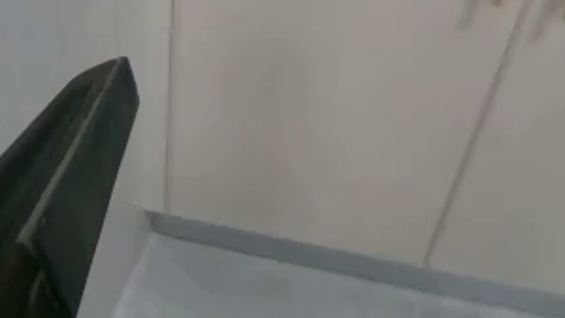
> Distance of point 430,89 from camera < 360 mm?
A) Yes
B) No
B
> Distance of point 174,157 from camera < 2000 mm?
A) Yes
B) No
A
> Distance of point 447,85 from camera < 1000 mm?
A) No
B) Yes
B
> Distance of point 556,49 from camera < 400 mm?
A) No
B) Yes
A
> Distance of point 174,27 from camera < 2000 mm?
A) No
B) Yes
B
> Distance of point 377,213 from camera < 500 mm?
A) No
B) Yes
A
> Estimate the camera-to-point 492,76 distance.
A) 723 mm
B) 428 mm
A
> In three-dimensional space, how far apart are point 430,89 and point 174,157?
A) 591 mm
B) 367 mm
B
